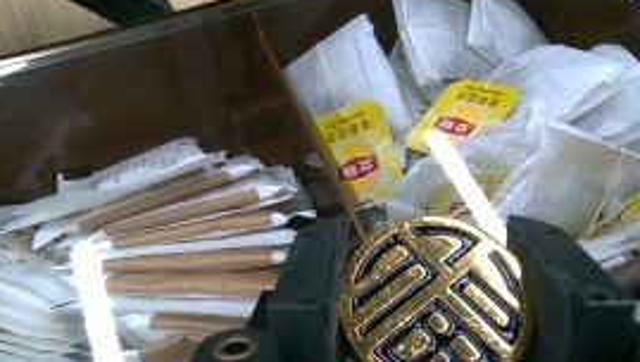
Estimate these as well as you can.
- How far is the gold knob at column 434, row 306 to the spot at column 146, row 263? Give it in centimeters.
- About 8.2 cm.
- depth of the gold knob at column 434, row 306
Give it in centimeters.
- Close to 8.4 cm.
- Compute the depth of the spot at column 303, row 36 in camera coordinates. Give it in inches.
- It's about 7.3 in away.
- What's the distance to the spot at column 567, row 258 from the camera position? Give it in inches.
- It's about 3.1 in away.
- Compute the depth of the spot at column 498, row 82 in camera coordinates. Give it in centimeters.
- Approximately 16.2 cm.
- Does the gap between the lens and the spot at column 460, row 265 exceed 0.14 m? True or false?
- false
